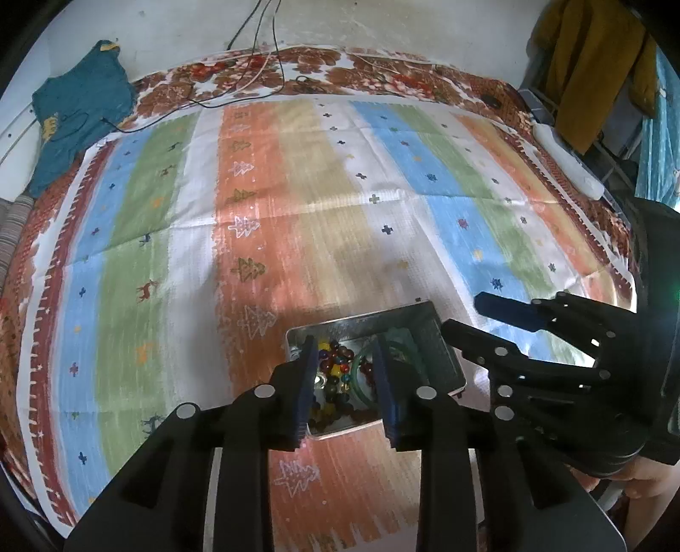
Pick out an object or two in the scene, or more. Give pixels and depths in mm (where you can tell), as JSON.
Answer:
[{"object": "striped bedspread", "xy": [170, 255], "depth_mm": 278}, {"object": "metal tin", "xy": [438, 342]}, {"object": "green bangle", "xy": [361, 382]}]

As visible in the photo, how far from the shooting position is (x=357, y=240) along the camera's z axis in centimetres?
34.0

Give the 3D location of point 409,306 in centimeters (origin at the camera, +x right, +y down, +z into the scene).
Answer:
(5.9, 2.4, 23.3)

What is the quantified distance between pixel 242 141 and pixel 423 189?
0.34 meters

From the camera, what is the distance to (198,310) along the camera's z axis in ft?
0.83

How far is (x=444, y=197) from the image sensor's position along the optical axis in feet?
1.35

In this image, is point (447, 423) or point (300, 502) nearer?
point (447, 423)

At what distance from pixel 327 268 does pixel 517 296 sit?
0.29 metres

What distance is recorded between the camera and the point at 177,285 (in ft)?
0.86

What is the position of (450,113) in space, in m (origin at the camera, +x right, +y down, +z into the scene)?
(0.332, -0.522, 0.649)

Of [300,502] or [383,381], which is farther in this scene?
[300,502]

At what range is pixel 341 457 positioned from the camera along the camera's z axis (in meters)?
0.20

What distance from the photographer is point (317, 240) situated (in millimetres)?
332

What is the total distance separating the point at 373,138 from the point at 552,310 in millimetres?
469

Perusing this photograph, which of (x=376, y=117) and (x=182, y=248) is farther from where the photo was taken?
(x=376, y=117)

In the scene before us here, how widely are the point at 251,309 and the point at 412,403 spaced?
22.7 cm

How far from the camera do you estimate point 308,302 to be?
289 mm

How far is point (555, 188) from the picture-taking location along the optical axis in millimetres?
579
